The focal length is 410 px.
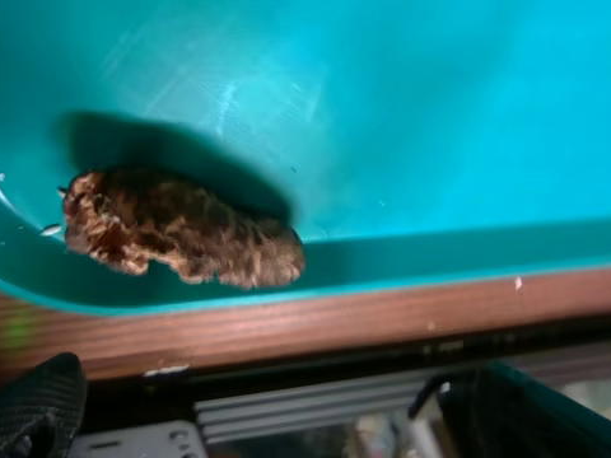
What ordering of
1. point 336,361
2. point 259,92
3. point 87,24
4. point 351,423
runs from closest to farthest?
point 87,24, point 259,92, point 336,361, point 351,423

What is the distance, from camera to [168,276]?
0.140 metres

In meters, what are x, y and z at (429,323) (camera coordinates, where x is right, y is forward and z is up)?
(0.065, 0.221, -0.050)

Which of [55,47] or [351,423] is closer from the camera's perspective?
[55,47]

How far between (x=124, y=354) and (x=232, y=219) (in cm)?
11.7

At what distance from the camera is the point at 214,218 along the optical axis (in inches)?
4.32

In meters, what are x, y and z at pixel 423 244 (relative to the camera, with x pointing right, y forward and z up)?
(0.045, 0.164, -0.006)

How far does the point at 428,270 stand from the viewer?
0.162 meters

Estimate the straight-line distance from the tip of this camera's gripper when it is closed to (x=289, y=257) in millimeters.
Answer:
43

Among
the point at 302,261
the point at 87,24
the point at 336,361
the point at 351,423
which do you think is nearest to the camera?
the point at 87,24

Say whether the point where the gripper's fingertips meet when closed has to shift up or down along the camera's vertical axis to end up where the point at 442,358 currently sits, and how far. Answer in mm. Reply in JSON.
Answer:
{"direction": "down", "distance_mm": 39}

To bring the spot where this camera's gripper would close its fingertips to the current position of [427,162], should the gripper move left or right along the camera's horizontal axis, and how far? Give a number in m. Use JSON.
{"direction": "right", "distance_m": 0.046}

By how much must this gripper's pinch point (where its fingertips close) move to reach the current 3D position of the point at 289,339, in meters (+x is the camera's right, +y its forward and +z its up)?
(-0.002, 0.111, -0.021)

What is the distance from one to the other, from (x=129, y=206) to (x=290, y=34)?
0.058 m

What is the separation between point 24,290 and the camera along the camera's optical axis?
0.121 meters

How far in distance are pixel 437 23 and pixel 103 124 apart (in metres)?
0.089

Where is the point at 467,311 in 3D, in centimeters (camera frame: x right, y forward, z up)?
(8.4, 22.0, -4.3)

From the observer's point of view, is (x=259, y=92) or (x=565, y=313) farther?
(x=565, y=313)

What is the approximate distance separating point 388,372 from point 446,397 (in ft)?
0.145

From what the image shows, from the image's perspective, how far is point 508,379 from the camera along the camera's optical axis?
0.280 feet

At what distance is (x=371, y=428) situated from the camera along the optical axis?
261 mm

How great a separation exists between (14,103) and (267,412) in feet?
0.621

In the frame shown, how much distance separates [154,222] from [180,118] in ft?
0.095

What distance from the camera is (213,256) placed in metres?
0.110

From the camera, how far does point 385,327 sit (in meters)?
0.216

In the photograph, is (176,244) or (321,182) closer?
(176,244)

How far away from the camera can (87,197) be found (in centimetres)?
9.9
